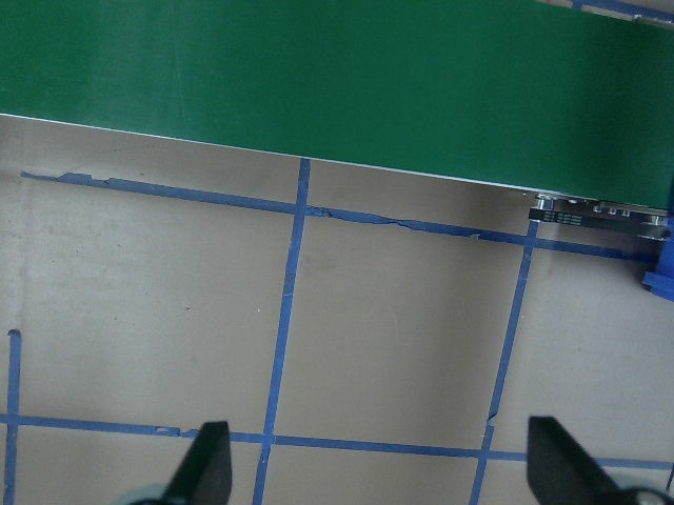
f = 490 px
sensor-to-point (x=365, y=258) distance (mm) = 485
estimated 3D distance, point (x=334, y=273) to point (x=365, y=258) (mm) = 34
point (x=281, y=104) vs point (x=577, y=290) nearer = point (x=281, y=104)
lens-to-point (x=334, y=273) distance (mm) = 484
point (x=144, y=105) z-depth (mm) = 367
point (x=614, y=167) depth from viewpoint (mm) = 419
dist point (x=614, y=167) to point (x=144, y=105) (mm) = 387
